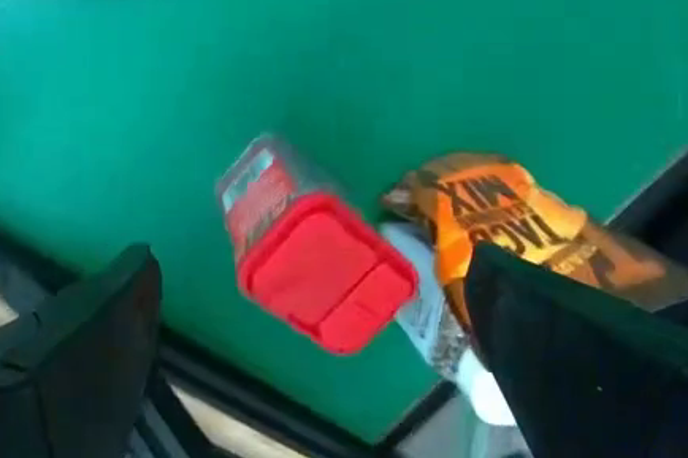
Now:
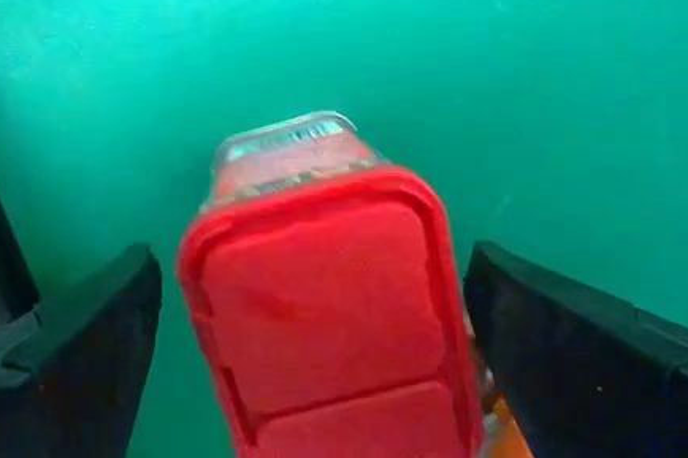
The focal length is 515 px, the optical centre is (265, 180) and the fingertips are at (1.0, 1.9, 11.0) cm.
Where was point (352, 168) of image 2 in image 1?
[287, 204]
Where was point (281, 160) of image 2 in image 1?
[253, 201]
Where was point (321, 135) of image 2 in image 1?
[263, 170]
